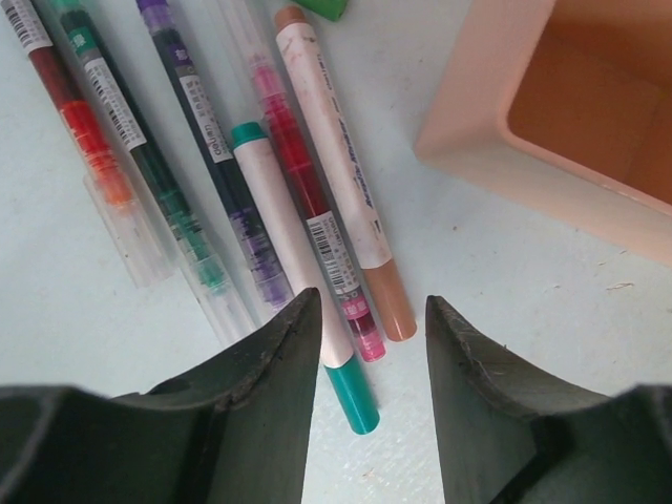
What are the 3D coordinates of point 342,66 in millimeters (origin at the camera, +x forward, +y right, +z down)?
(163, 3, -67)

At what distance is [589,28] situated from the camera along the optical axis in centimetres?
14.1

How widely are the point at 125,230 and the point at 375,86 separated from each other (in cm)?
10.5

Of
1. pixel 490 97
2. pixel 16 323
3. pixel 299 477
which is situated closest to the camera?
pixel 490 97

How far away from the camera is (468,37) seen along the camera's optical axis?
14.0 cm

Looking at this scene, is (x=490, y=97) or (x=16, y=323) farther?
(x=16, y=323)

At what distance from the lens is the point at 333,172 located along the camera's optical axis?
159 millimetres

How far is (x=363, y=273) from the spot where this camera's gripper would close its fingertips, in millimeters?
22

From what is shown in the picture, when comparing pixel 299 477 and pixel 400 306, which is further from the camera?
pixel 400 306

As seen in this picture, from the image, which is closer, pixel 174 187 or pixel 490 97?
pixel 490 97

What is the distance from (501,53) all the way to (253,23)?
98 millimetres

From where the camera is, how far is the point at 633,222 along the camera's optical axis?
0.106 meters

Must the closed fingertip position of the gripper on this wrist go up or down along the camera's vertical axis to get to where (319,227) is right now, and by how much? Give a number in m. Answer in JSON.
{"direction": "up", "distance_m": 0.027}

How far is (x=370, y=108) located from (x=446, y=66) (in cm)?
3.2

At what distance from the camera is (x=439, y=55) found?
6.39 inches

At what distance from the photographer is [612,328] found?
0.178 metres

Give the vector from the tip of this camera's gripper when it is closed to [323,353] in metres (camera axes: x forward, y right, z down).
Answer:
(0.023, -0.016, 0.020)

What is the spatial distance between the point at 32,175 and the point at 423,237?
14.3cm

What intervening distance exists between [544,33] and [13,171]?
19.6 centimetres

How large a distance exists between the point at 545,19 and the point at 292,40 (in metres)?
0.096

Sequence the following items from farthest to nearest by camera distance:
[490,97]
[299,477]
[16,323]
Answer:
[16,323] > [299,477] > [490,97]

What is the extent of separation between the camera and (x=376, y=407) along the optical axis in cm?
18.0

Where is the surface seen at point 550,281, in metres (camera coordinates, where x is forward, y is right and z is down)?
(0.175, 0.087, 0.012)

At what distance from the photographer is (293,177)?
0.537ft

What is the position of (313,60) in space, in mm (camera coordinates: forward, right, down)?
(153, -7, -65)

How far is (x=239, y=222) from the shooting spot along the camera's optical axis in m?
0.165

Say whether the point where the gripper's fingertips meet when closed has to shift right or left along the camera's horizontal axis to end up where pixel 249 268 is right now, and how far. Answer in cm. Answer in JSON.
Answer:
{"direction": "left", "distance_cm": 4.4}
